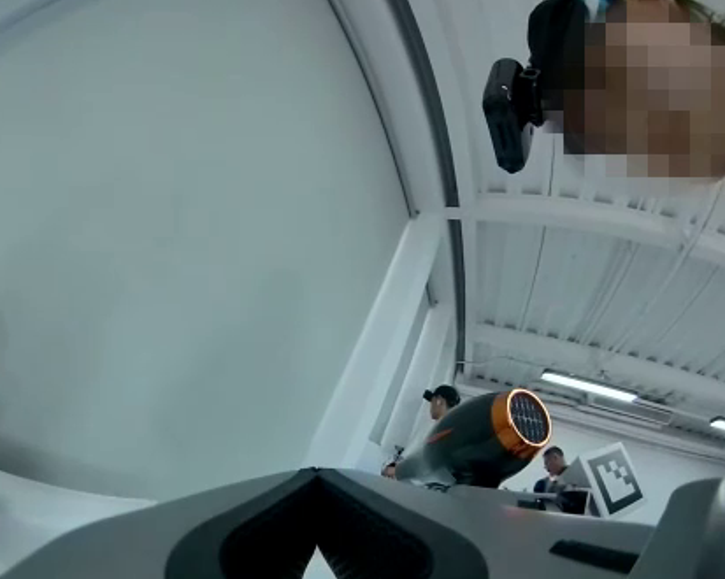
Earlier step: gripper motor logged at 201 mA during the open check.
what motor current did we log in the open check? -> 201 mA
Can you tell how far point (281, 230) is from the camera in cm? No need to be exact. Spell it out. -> Eighty-one centimetres
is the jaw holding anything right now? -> No, nothing in it.
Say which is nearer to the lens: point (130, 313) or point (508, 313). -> Point (130, 313)
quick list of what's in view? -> A hair dryer, a white block with a black marker, gripper parts, a few people, ceiling lights and a pale wall.
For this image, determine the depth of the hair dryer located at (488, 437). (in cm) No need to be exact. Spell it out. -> Twenty centimetres
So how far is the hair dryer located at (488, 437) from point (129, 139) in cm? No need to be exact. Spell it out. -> Seventy-four centimetres
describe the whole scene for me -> The view looks up from a gripper in a bright room with a white, ribbed ceiling and a large pale wall on the left. A dark hair dryer with an orange rim sits past the gripper, near a white block with a black square marker. Two people are in the background, and someone with a blurred face and a head-mounted device is close by at the top right.
